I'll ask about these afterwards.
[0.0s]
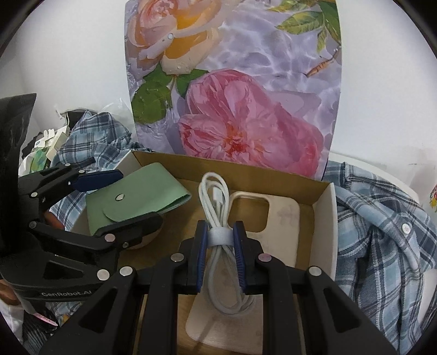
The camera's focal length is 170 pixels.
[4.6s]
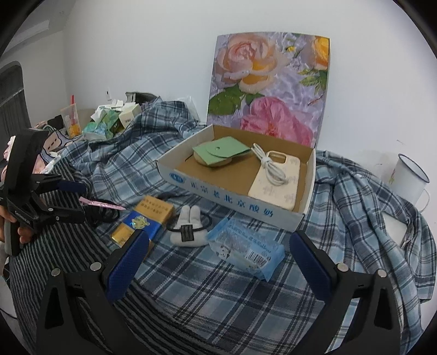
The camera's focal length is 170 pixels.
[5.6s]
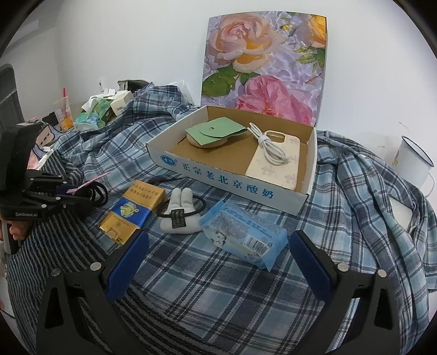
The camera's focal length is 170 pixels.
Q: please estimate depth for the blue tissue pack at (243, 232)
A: 144 millimeters
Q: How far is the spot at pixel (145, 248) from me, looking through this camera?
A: 97 millimeters
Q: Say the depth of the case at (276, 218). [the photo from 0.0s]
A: 141 millimeters
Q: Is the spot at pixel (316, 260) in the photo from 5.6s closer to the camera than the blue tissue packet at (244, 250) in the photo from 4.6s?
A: yep
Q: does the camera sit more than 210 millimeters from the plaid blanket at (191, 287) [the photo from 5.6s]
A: nope
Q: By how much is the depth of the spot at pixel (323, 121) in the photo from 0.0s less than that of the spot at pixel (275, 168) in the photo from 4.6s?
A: 143 millimeters
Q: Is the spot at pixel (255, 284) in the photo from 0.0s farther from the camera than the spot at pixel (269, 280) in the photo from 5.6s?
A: nope
